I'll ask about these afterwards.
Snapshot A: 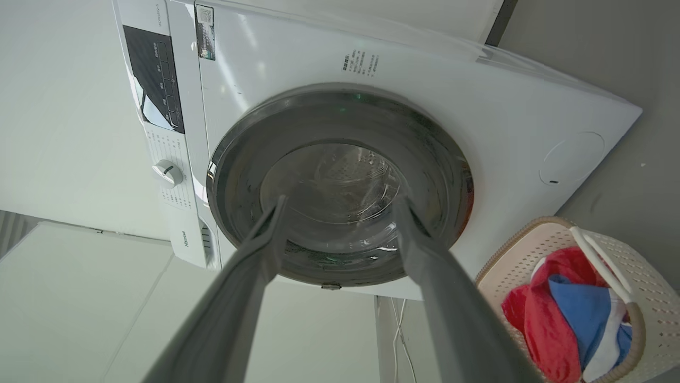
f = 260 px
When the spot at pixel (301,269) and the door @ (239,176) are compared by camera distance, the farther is the spot at pixel (301,269).
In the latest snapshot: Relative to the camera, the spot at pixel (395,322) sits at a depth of 132.8 centimeters.
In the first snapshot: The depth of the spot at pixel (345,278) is 62.8 centimeters.
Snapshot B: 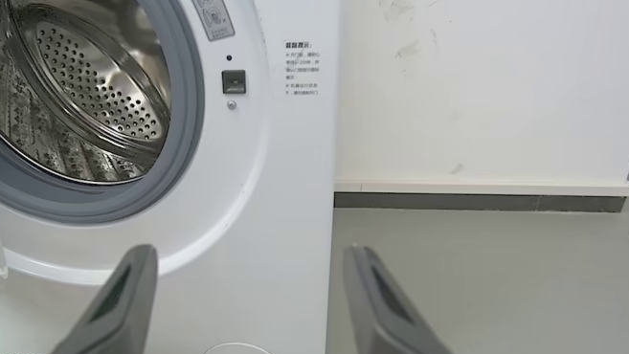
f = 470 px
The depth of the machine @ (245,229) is 50.2 centimeters.
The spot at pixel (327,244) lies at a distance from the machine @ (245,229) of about 9.0 centimeters.
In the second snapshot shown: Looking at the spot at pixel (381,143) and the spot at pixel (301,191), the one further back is the spot at pixel (381,143).
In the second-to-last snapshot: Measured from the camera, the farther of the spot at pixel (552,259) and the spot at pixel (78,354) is the spot at pixel (78,354).
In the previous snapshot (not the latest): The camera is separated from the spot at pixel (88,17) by 82.2 centimeters.
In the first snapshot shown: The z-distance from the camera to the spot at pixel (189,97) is 40.3 centimeters.
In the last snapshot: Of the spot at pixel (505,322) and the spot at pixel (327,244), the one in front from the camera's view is the spot at pixel (327,244).
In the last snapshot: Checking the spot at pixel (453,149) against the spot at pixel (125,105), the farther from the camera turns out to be the spot at pixel (453,149).
